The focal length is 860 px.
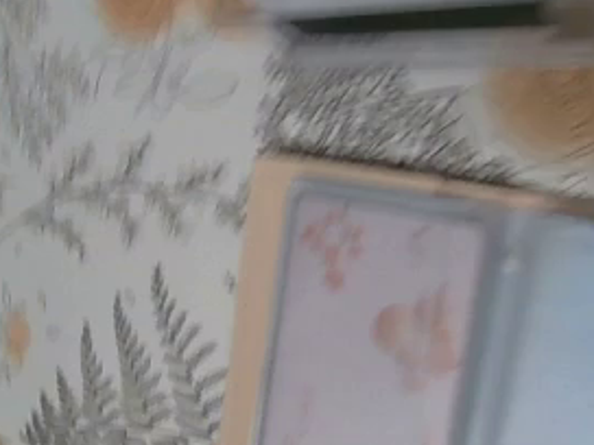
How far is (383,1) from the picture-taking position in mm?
201

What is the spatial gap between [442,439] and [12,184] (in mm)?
189

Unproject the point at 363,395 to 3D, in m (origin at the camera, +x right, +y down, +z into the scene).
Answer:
(0.017, 0.044, 0.213)

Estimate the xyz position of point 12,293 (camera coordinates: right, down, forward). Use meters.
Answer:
(-0.100, 0.026, 0.314)

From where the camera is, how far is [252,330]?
23.9 centimetres

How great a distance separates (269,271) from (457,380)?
63 mm

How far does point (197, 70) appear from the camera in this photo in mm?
266

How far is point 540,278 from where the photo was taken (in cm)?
18.9

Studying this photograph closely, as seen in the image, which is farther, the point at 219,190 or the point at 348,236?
the point at 219,190

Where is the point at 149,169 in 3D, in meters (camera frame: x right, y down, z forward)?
(-0.045, -0.016, 0.276)

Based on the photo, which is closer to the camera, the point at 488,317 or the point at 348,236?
the point at 488,317

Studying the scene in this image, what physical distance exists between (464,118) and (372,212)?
0.107 ft

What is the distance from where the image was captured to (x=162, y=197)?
0.892 feet

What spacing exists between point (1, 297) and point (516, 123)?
0.201 m

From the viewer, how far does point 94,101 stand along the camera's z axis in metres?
0.292

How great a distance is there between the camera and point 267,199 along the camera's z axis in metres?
0.240

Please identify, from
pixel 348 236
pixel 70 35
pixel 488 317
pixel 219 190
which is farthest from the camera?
pixel 70 35

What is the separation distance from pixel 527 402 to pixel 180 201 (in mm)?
127

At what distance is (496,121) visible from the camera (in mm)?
206

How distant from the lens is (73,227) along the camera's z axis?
0.972ft

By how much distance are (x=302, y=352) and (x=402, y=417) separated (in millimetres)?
34

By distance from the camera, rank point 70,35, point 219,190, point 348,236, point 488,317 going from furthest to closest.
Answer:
point 70,35 → point 219,190 → point 348,236 → point 488,317
